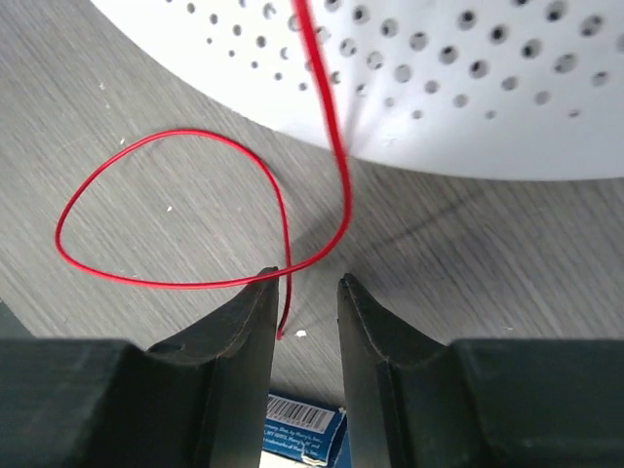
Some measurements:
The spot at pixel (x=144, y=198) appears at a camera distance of 0.17 meters.
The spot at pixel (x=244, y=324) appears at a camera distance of 0.09 meters.
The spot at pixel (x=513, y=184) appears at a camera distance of 0.12 meters.
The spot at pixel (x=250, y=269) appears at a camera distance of 0.17 meters.
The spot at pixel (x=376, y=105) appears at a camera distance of 0.06 meters.
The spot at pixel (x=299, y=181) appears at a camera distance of 0.14 meters.
